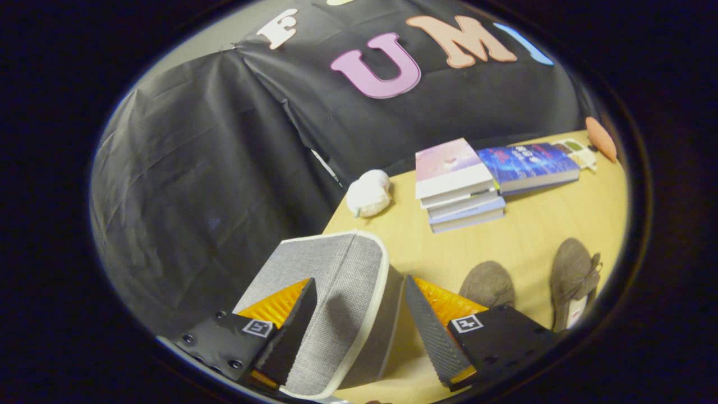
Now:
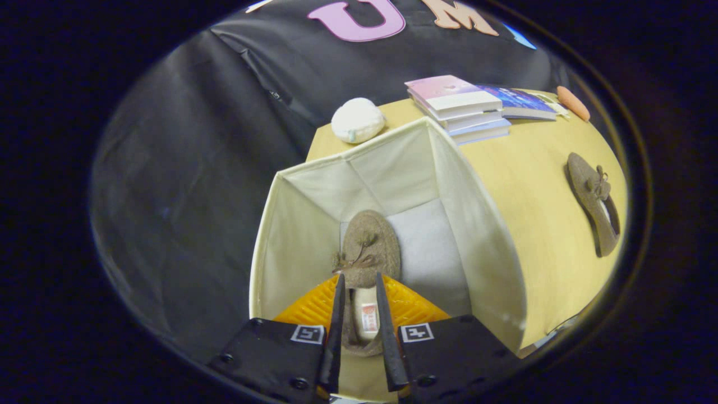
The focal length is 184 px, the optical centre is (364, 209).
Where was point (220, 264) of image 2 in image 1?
[244, 284]
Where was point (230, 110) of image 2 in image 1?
[272, 168]
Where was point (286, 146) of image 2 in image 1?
[321, 204]
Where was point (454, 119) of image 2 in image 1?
[436, 207]
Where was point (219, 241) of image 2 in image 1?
[248, 268]
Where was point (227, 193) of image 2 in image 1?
[262, 236]
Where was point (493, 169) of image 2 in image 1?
[463, 260]
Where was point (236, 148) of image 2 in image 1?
[275, 201]
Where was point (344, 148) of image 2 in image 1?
[356, 218]
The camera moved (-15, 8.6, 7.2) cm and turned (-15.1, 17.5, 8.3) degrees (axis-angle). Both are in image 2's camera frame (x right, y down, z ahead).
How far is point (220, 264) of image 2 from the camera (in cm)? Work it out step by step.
Match in image 1: (244, 284)
Lens distortion: too large to triangulate
Depth by eye ≈ 36.9 cm
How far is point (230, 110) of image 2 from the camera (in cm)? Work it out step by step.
Match in image 1: (272, 168)
Lens distortion: too large to triangulate
Depth by eye ≈ 37.4 cm
